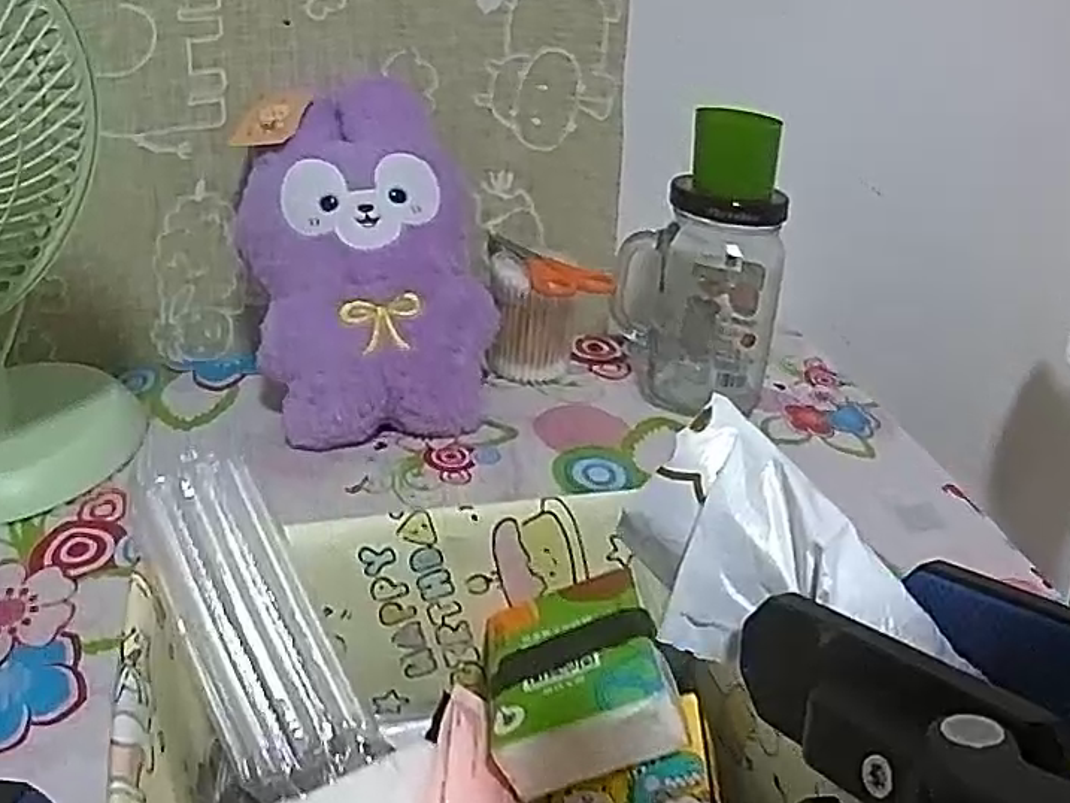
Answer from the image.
depth at the purple plush (inches) ... 19.2
the purple plush span across (inches) ... 4.6
